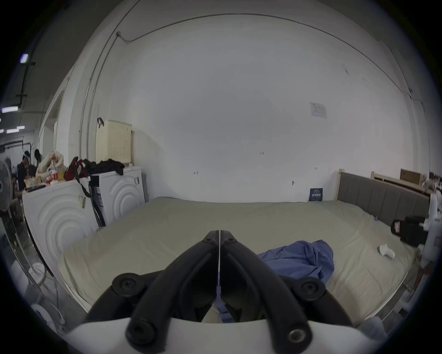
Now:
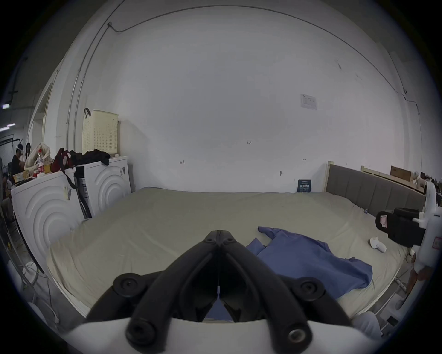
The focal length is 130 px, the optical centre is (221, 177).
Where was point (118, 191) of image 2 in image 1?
[132, 200]
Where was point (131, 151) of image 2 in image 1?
[144, 161]
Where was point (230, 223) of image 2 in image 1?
[245, 234]
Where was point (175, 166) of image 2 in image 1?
[189, 177]
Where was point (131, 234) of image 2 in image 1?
[148, 244]
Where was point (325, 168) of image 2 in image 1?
[336, 176]
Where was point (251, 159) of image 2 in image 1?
[263, 169]
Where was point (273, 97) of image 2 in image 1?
[284, 107]
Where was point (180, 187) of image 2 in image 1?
[193, 197]
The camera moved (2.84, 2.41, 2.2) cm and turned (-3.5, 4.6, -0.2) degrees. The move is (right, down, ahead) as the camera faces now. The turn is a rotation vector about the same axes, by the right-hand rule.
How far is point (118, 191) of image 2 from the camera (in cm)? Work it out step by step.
Same point in image 1: (132, 200)
Lens distortion: too large to triangulate
Depth by eye ≈ 98.3 cm
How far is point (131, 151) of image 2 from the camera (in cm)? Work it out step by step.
Same point in image 1: (144, 161)
Lens distortion: too large to triangulate
Depth by eye ≈ 122.8 cm
